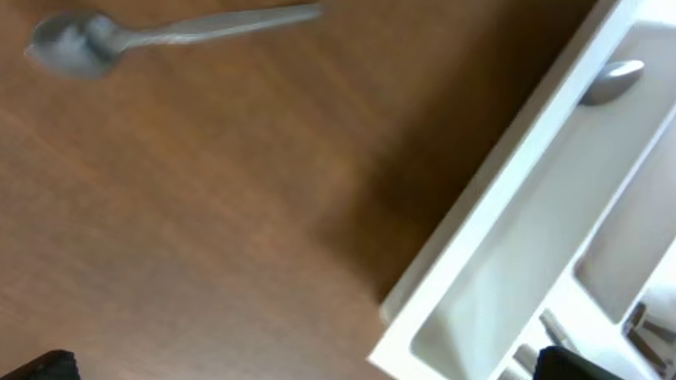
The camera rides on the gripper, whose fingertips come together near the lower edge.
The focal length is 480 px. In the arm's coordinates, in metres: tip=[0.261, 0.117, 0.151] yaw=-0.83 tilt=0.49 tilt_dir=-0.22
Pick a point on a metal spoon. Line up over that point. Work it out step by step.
Metal spoon: pixel (622, 71)
Going straight down, the gripper lands at: (177, 214)
Error right in the image ≈ 0.294 m
Error up in the image ≈ 0.083 m
Image right, in the arm's axes = (cos(yaw), sin(yaw)) = (cos(-0.83), sin(-0.83)) = (0.675, -0.738)
Image up, in the arm's axes = (-sin(yaw), cos(yaw)) = (0.738, 0.675)
Move = error right × image right + error up × image up = 0.294 × (0.675, -0.738) + 0.083 × (0.738, 0.675) = (0.260, -0.161) m
New position = tip + move = (0.261, 0.117) + (0.260, -0.161) = (0.521, -0.044) m
Length of the move = √(0.260² + (-0.161)²) = 0.306 m
Lined up already (within 0.02 m)? 0.306 ≥ 0.02, so no
